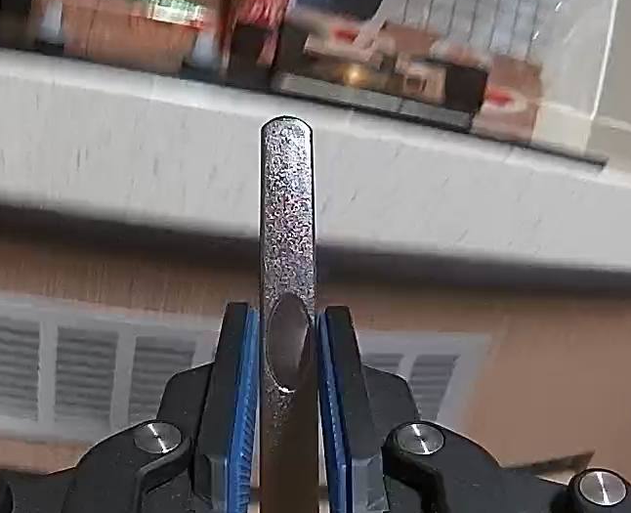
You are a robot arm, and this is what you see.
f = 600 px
Q1. Depth check: is the surface at <612, 19> in front of the surface at <553, 300> from the camera's point of view? Answer in JSON.
A1. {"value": false}

Q2. Which has more distance from the camera: the surface at <468, 244> or the surface at <44, 193>? Answer in JSON.
A2. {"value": "surface at <468, 244>"}

Q3. Say how much deeper the surface at <607, 347> sits than the surface at <413, 148>. Answer in inches. Answer in JSON.
A3. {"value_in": 5.0}

Q4. Give the depth of the surface at <378, 32> relative to the camera. Answer in inches. Answer in JSON.
A4. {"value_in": 32.7}

